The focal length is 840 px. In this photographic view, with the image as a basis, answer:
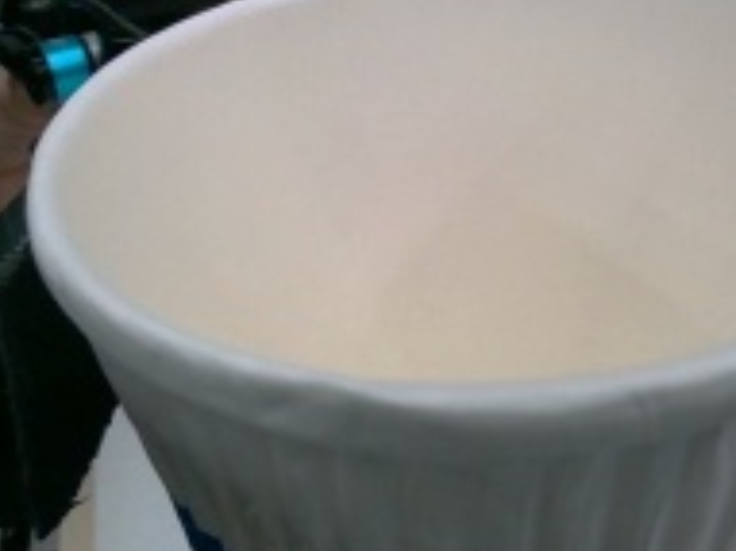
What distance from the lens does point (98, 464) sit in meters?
0.35

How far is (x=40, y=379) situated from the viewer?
83 mm

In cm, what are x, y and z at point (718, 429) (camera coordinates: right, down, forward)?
(2.1, 0.9, 5.0)

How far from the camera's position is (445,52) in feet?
0.31

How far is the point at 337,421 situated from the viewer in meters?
0.05

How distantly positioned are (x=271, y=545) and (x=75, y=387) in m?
0.03

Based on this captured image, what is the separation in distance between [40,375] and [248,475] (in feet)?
0.11

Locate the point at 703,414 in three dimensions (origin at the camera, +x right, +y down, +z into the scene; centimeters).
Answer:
(1.9, 0.8, 4.8)

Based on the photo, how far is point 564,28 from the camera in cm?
9.3

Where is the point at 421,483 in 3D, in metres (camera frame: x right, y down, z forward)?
(0.003, 0.012, 0.052)

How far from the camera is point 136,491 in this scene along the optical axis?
331 mm

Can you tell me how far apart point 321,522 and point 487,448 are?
0.01 m

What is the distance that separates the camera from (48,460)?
8.7 cm

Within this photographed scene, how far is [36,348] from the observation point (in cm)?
8.1

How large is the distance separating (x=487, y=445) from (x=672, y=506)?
1.5 centimetres

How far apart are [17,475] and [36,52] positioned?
5.93 inches

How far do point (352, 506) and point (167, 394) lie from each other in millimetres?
14

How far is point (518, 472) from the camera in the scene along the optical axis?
5.0cm
